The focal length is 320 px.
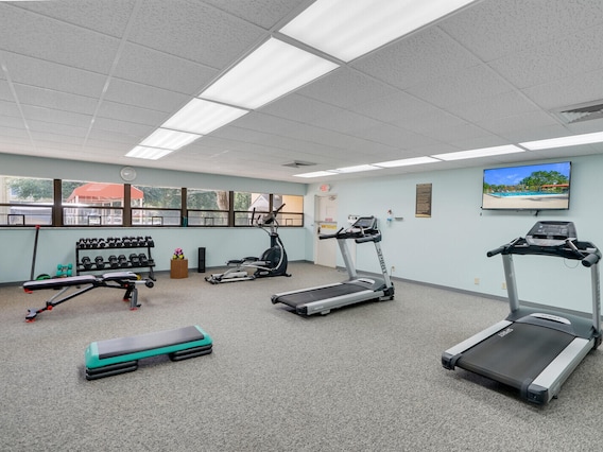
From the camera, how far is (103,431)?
2.08 meters

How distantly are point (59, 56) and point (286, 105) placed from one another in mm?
1678

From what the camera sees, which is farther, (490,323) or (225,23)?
(490,323)

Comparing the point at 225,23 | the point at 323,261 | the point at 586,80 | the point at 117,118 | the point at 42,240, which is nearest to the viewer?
the point at 225,23

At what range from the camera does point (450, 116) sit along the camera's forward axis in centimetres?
313

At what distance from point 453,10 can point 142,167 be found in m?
6.98

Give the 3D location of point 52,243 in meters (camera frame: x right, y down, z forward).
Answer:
(-4.87, 0.34, 6.27)

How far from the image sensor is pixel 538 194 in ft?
16.4

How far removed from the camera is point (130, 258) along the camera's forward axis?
6.62 meters

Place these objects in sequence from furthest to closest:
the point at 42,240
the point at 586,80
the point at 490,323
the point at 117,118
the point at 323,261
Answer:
the point at 323,261 → the point at 42,240 → the point at 490,323 → the point at 117,118 → the point at 586,80

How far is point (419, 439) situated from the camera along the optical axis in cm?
204

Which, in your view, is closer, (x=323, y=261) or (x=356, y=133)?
(x=356, y=133)

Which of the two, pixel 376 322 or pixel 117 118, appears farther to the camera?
pixel 376 322

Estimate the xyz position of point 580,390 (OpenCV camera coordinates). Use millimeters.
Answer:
(2362, 1398, 2662)

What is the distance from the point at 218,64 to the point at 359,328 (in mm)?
3378

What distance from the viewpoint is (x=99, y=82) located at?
253cm

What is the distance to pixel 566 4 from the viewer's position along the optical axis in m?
1.49

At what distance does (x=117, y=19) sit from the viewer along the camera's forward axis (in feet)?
5.58

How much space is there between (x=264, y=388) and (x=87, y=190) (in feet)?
20.8

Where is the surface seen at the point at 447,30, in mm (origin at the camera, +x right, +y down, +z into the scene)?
(797, -1068, 1721)

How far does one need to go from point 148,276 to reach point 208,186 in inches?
100

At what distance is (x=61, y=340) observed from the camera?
11.6 ft

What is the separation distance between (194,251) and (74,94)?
5.39 m
